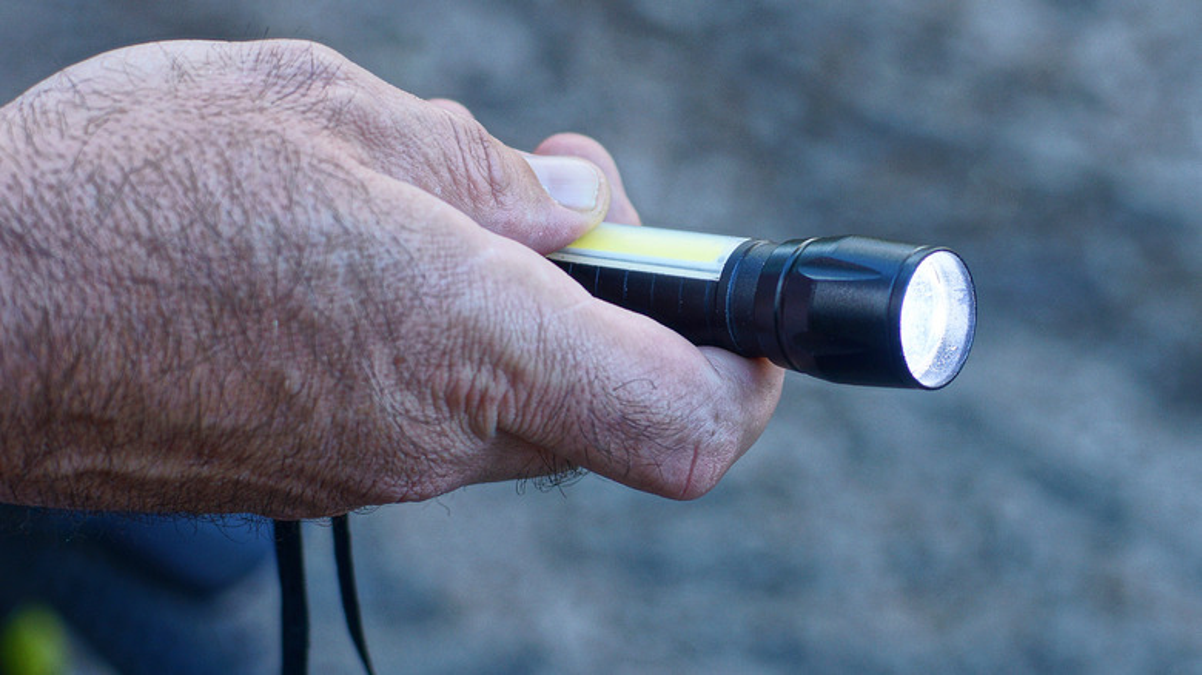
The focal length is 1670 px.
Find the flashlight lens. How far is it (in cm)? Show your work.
Location: (937, 319)
Endpoints: (931, 387), (943, 251)
Apparent size = √((943 − 931)² + (387 − 251)²) = 137 px
True size ≈ 2.3 cm
Depth = focal length × true size / apparent size = 1670 × 2.3 / 137 = 28.0 cm
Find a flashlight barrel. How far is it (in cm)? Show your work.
Location: (789, 301)
Endpoints: (552, 258), (971, 332)
Apparent size = √((971 − 552)² + (332 − 258)²) = 425 px
True size ≈ 7.2 cm
Depth = focal length × true size / apparent size = 1670 × 7.2 / 425 = 28.3 cm
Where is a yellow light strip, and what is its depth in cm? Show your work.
Location: (652, 250)
Endpoints: (552, 253), (745, 241)
Apparent size = √((745 − 552)² + (253 − 241)²) = 193 px
True size ≈ 3.5 cm
Depth = focal length × true size / apparent size = 1670 × 3.5 / 193 = 30.3 cm
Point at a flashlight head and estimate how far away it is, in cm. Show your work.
Location: (871, 312)
Endpoints: (757, 295), (974, 325)
Apparent size = √((974 − 757)² + (325 − 295)²) = 219 px
True size ≈ 3.6 cm
Depth = focal length × true size / apparent size = 1670 × 3.6 / 219 = 27.5 cm
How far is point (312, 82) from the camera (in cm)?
28.7
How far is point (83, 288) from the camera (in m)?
0.271
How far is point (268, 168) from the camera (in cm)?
27.4
